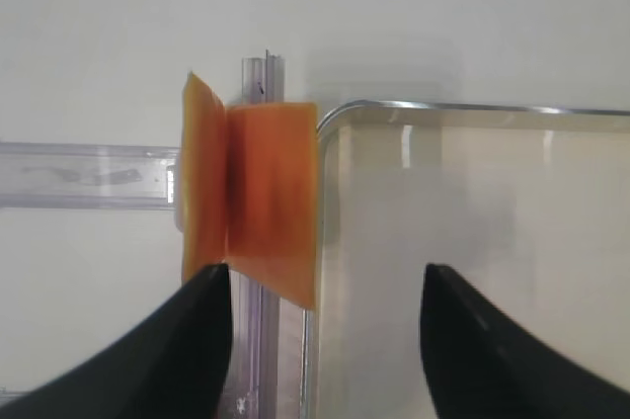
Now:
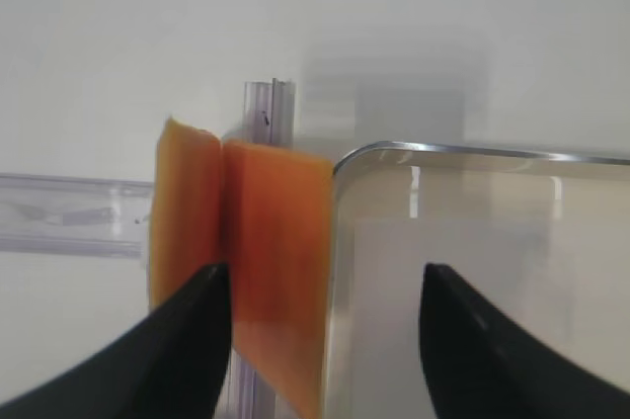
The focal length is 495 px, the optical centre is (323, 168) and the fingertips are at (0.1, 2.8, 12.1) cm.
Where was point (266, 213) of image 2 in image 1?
[264, 163]
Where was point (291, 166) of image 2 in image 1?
[283, 115]
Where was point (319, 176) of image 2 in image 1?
[307, 119]
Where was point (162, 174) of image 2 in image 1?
[188, 120]
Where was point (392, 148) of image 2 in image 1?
[375, 106]
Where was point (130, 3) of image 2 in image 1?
out of view
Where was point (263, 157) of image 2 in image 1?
[260, 113]
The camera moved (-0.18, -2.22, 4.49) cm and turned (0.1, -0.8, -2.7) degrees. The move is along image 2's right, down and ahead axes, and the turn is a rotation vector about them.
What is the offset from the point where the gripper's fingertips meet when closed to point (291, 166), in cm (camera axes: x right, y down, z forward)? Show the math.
In image 1: (283, 115)
Lens distortion: small
With the camera's turn undone = (283, 115) rotated by (-0.1, 0.8, 2.7) degrees = (292, 114)
Shift in y = 114 − 166 = -52 px
Pixels from centre = 114 − 168 = -54 px
Depth = (focal length × move down − pixels from centre × move ahead) / shift = (495 × (-2.22) − (-54) × 4.49) / (-52) = (-1098.9 − (-242.46)) / (-52) = -856.44 / (-52) = 16.5 cm
Right of the camera = (x − centre x) × depth / focal length = (291 − 323) × 16.5 / 495 = -1.1 cm
Down from the camera = (y − centre y) × depth / focal length = (166 − 168) × 16.5 / 495 = -0.1 cm
From the fingertips = (right, down, depth) − fingertips = (-1.1, -0.1, 16.5) − (0.1, 2.8, 12.1) = (-1.2, -2.9, 4.4) cm
Between the fingers? no
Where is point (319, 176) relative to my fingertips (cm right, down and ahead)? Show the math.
In image 1: (307, 119)
Lens distortion: small
With the camera's turn undone = (307, 119) rotated by (-0.1, 0.8, 2.7) degrees = (316, 119)
Shift in y = 119 − 176 = -57 px
Pixels from centre = 119 − 168 = -49 px
Depth = (focal length × move down − pixels from centre × move ahead) / shift = (495 × (-2.22) − (-49) × 4.49) / (-57) = (-1098.9 − (-220.01)) / (-57) = -878.89 / (-57) = 15.4 cm
Right of the camera = (x − centre x) × depth / focal length = (319 − 323) × 15.4 / 495 = -0.1 cm
Down from the camera = (y − centre y) × depth / focal length = (176 − 168) × 15.4 / 495 = 0.2 cm
From the fingertips = (right, down, depth) − fingertips = (-0.1, 0.2, 15.4) − (0.1, 2.8, 12.1) = (-0.2, -2.6, 3.3) cm
Between the fingers? no
